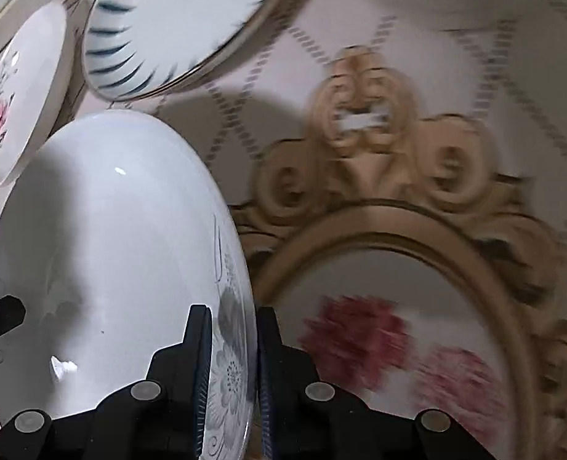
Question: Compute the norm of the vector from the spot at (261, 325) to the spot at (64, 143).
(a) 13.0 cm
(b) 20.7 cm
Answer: (a) 13.0 cm

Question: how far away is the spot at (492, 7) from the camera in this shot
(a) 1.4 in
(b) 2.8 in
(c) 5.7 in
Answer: (c) 5.7 in

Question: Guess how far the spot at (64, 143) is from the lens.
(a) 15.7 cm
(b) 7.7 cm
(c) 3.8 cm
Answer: (a) 15.7 cm

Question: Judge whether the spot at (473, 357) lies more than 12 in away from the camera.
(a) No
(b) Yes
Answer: (a) No

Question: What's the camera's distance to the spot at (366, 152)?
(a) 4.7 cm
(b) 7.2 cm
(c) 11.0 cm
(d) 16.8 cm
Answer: (d) 16.8 cm

